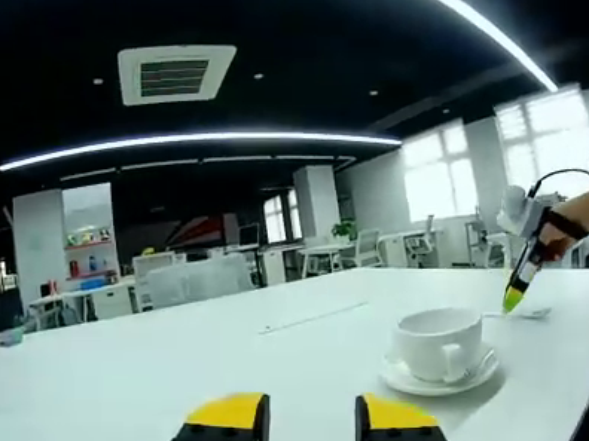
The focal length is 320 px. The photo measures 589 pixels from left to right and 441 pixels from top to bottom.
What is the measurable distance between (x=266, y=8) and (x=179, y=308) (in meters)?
2.147

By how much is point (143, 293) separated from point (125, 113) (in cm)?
197.0

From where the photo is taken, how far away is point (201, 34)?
6.964ft

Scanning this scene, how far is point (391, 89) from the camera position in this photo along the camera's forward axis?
367.2 cm

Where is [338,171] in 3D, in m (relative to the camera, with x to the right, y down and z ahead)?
(0.999, -1.133, 7.113)

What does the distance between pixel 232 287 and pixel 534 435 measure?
1.264m

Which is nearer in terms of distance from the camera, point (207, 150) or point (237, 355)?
point (237, 355)

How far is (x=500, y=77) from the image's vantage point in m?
3.222

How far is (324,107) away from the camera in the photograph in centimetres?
405.4

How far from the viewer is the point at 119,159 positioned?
4.477 metres

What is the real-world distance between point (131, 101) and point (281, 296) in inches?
103.13

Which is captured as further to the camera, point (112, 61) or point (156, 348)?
point (112, 61)

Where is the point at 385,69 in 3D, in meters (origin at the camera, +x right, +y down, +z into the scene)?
(1.001, -1.728, 3.134)

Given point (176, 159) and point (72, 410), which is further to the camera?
point (176, 159)

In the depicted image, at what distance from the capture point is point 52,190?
14.364 feet

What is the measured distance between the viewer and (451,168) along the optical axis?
518.6cm

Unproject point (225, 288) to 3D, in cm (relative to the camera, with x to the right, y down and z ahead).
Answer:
(-29.9, 29.1, 130.6)

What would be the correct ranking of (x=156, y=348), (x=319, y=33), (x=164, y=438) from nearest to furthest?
(x=164, y=438), (x=156, y=348), (x=319, y=33)

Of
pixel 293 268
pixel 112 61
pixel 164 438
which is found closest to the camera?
pixel 164 438

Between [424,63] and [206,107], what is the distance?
2535mm

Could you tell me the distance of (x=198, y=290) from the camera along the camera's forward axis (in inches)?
49.81

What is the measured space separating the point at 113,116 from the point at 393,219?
545.5 cm

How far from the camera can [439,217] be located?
17.800ft
